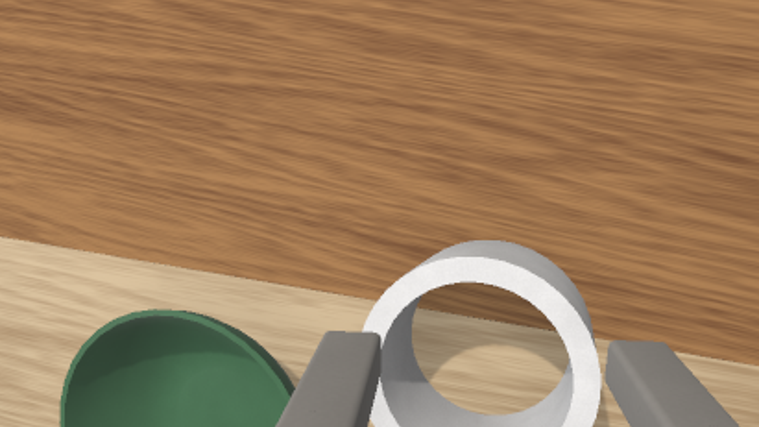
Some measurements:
How far away from the fingertips is the point at (x=13, y=385)?
=> 35.7 cm
